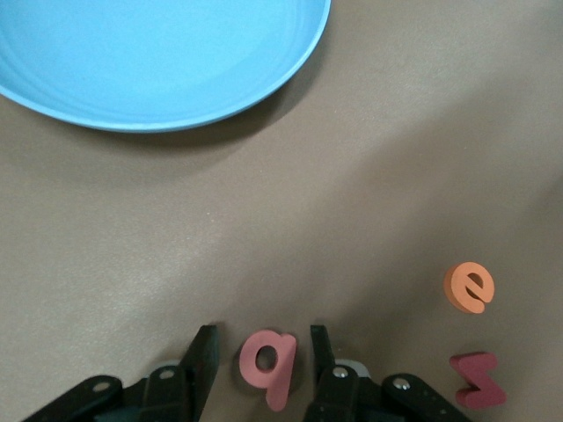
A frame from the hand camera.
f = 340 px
Prompt: Tell me the distance between the camera and the surface at column 243, row 143.
Options: 94 mm | 190 mm
Response: 190 mm

Prompt: Is the surface at column 412, row 386 nearer to the camera than the surface at column 529, row 258, or the other way round?
Options: the surface at column 529, row 258 | the surface at column 412, row 386
Response: the surface at column 412, row 386

Prompt: Camera-to-surface at column 504, row 380 range?
Options: 298 mm | 180 mm | 494 mm | 109 mm
Response: 180 mm

Prompt: Is the surface at column 469, row 40 or is the surface at column 89, row 202 the farther one from the camera?
Options: the surface at column 469, row 40 | the surface at column 89, row 202
Response: the surface at column 469, row 40

Prompt: Along the viewing direction, how far away is the surface at column 221, row 207?
Options: 341 mm | 652 mm | 178 mm | 93 mm
Response: 178 mm

